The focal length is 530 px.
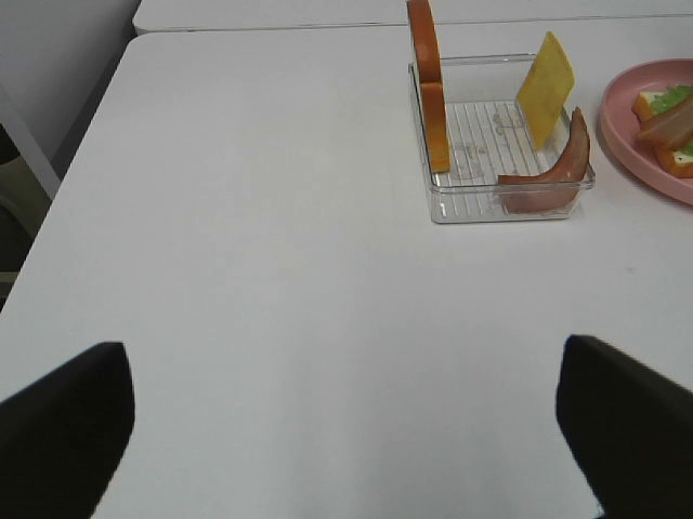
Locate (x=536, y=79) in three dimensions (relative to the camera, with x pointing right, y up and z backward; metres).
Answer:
(0.191, 0.156, -0.535)

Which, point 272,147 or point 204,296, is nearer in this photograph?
point 204,296

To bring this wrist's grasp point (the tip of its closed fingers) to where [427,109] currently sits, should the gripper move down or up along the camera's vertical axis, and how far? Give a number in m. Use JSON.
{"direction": "up", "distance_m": 0.138}

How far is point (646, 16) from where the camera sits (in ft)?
2.25

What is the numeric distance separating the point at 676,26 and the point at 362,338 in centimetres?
59.0

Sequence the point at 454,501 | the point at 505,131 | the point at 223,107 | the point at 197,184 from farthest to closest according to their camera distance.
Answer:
1. the point at 223,107
2. the point at 505,131
3. the point at 197,184
4. the point at 454,501

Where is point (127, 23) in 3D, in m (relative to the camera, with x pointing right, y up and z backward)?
(-0.309, 0.303, -0.767)

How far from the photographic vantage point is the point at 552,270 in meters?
0.44

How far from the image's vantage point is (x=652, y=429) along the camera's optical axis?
9.0 cm

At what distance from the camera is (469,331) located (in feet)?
1.32

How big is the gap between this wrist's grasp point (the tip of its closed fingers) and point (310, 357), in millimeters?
278

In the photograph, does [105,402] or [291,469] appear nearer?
[105,402]

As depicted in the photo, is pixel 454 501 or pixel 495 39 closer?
pixel 454 501

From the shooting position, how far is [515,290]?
0.42m

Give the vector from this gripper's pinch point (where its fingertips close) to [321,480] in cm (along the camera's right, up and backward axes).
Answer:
(-1.5, -12.2, -21.6)

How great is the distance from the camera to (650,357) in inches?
15.13

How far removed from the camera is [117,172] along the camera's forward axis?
0.53 meters

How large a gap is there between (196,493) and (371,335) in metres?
0.16

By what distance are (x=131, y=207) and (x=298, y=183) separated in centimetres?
15.5

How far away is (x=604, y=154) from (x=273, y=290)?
13.66 inches

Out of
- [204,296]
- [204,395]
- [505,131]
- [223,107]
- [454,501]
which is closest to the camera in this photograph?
[454,501]

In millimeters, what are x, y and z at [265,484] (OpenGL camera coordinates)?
(-49, -156, -336)

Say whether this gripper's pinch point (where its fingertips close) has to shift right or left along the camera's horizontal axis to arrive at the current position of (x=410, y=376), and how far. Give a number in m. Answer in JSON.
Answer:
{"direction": "right", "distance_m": 0.047}

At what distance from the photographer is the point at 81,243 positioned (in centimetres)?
46.9

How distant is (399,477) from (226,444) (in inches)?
4.46

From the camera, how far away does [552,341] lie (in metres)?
0.40

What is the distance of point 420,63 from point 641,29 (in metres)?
0.41
